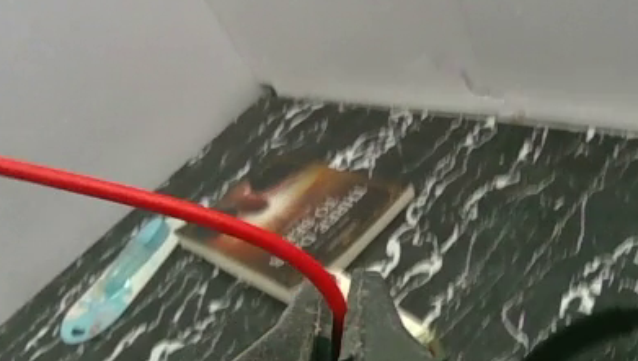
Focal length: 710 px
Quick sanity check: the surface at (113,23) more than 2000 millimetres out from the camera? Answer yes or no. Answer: no
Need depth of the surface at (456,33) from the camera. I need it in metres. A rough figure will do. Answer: approximately 0.67 metres
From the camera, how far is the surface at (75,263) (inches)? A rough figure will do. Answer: approximately 32 inches
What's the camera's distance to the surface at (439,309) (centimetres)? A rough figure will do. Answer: approximately 50 centimetres
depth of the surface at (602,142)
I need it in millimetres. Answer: approximately 560 millimetres
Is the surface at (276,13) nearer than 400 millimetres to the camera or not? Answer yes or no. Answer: no
